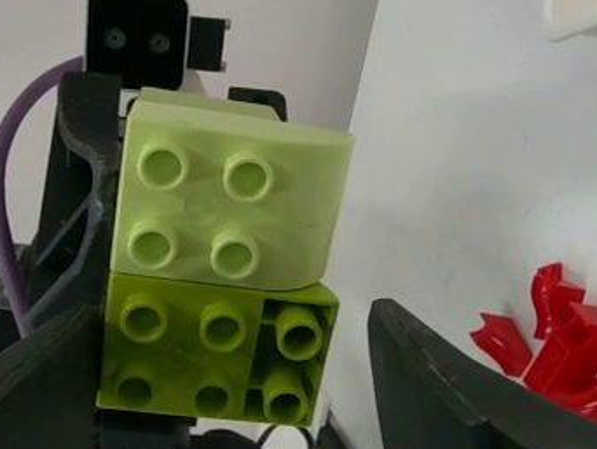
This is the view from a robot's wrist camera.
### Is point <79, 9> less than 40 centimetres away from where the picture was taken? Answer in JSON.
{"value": false}

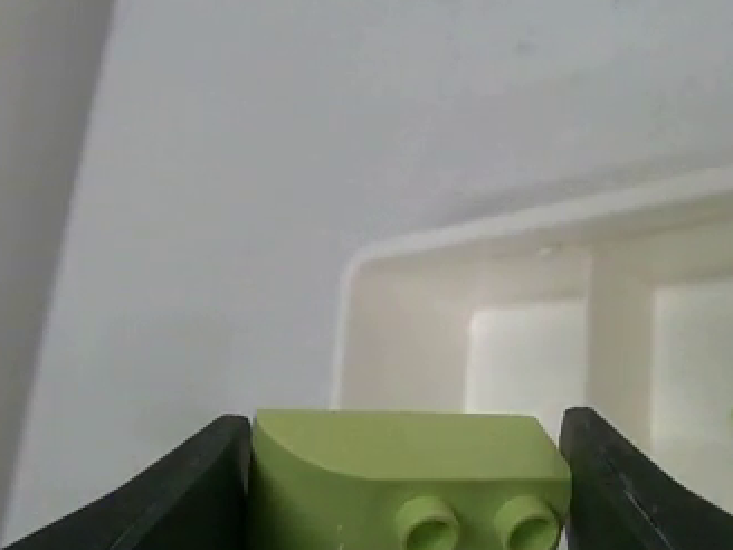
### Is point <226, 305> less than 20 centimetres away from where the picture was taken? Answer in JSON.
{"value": false}

